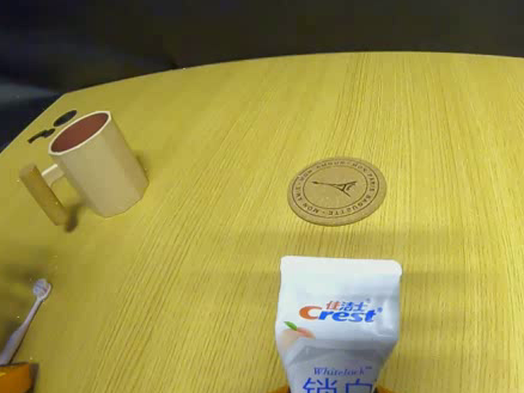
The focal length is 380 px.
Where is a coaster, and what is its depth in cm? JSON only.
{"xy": [335, 192], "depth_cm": 35.8}
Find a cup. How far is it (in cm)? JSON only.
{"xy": [98, 165], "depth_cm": 33.4}
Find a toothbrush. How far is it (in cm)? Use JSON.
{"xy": [13, 344], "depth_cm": 26.5}
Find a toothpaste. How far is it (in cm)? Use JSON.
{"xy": [335, 348], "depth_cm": 12.4}
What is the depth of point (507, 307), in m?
0.249
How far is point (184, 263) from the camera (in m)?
0.323
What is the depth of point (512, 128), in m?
0.390
